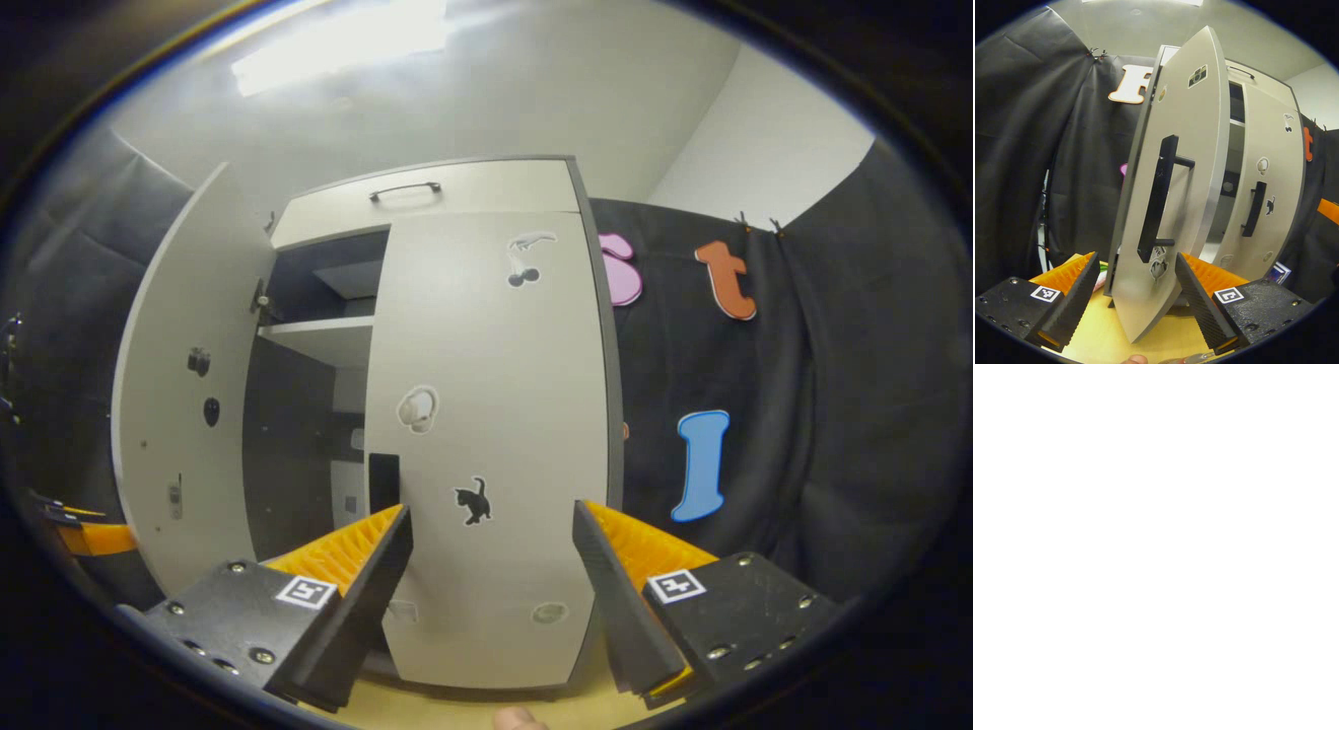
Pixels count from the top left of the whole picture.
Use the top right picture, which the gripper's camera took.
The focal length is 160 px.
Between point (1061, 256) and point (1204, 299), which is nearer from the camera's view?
point (1204, 299)

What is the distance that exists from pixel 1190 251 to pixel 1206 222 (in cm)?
3.2

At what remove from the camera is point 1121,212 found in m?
0.36

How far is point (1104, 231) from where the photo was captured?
69.2 centimetres

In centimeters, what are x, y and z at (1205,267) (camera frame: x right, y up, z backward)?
(3.8, -7.3, -10.3)

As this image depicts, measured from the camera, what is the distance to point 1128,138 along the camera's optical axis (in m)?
0.68

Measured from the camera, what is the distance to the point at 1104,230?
69.2 cm

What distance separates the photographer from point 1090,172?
678mm

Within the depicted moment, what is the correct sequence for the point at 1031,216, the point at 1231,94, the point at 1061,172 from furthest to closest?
the point at 1061,172, the point at 1031,216, the point at 1231,94

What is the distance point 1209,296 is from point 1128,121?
74.0 centimetres

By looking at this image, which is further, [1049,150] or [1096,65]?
[1096,65]

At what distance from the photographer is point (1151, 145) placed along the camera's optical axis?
30.4cm

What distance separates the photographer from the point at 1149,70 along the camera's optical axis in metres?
0.67

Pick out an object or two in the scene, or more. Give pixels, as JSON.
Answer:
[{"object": "yellow tabletop", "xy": [1100, 333]}, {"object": "green toy slice", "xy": [1102, 269]}]

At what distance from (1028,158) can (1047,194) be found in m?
0.24

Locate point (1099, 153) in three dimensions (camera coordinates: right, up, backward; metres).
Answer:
(-0.253, 0.145, -0.683)

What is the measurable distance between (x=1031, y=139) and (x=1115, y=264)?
1.814 feet

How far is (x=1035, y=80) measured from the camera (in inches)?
13.21
